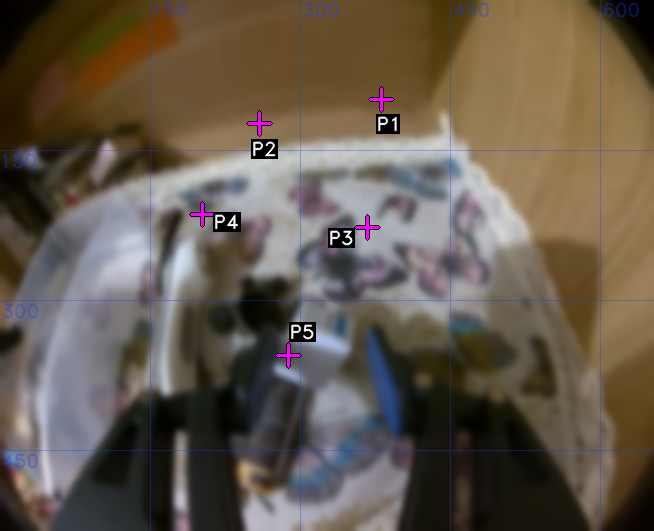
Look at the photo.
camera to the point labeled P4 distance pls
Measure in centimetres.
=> Its depth is about 24.2 cm.
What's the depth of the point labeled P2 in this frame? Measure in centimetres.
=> 29.5 cm from the camera.
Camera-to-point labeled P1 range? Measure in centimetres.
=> It's 26.6 cm away.
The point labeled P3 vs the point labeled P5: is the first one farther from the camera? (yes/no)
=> Yes
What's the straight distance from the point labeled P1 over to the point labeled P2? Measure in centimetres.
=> Best guess: 16.5 cm.
